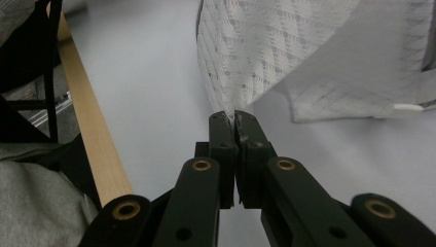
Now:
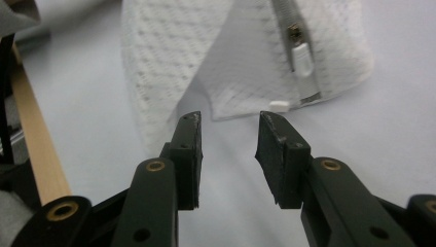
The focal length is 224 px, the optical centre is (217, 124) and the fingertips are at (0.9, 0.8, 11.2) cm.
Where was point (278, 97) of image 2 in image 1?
[386, 101]
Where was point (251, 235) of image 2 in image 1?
out of view
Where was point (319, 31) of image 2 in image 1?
out of view
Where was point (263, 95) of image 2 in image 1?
[362, 96]
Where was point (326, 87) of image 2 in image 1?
out of view
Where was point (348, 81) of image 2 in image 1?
out of view
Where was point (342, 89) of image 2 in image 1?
out of view
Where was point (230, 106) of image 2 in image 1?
[318, 107]
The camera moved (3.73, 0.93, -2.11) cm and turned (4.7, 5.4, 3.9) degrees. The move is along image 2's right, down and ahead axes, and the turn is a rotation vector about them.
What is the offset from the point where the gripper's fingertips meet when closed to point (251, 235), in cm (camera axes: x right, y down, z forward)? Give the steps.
Match in image 1: out of view, so can't triangulate
Depth by eye ≈ 12.6 cm
Right of the camera = (x - centre x) * depth / focal length = (251 - 217) * 12.6 / 224 = 1.9 cm
Down from the camera = (y - centre y) * depth / focal length = (235 - 124) * 12.6 / 224 = 6.2 cm
From the fingertips = (right, down, depth) - fingertips = (1.9, 6.2, 12.6) - (0.9, 0.8, 11.2) = (1.0, 5.4, 1.4) cm
Is that point where the fingertips would close? no
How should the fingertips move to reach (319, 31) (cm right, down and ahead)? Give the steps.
Match in image 1: out of view, so can't triangulate
Depth by eye ≈ 13.0 cm
Right of the camera = (x - centre x) * depth / focal length = (319 - 217) * 13.0 / 224 = 5.9 cm
Down from the camera = (y - centre y) * depth / focal length = (31 - 124) * 13.0 / 224 = -5.4 cm
From the fingertips = (right, down, depth) - fingertips = (5.9, -5.4, 13.0) - (0.9, 0.8, 11.2) = (5.0, -6.2, 1.8) cm
Is that point where the fingertips would close? no
